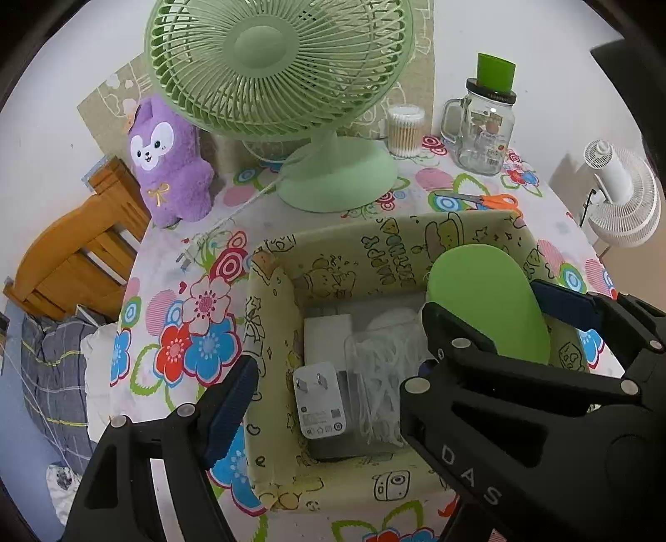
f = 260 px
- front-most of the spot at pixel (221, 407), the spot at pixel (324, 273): spot at pixel (221, 407)
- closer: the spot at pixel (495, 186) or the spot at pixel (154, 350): spot at pixel (154, 350)
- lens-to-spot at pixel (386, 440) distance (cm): 15.1
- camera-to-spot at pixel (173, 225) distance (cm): 35.3
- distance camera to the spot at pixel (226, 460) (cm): 18.0
